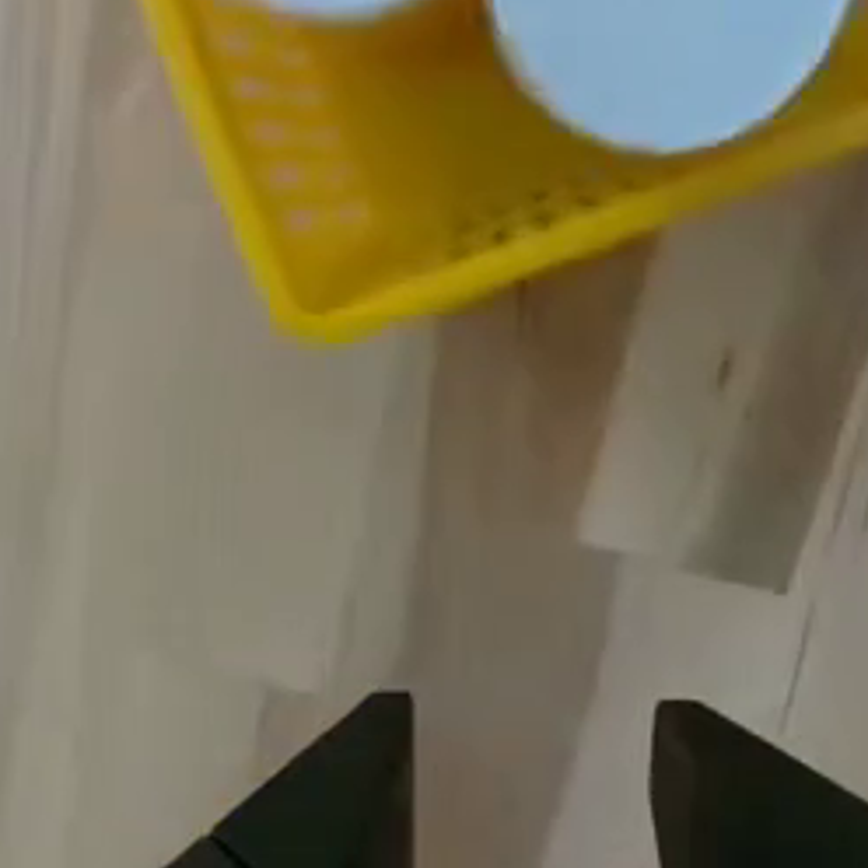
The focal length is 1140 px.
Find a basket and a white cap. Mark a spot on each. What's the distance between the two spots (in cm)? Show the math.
Basket: pixel (411, 187), depth ≈ 20.7 cm
White cap: pixel (666, 22), depth ≈ 14.3 cm
Offset across the image ≈ 3.4 cm
Depth offset = 20.7 - 14.3 = 6.4 cm
Total distance = √(offset across the image² + depth offset²) = √(3.4² + 6.4²) = 7.2 cm
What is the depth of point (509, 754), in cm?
24.6
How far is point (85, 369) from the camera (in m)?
0.231
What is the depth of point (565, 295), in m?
0.219
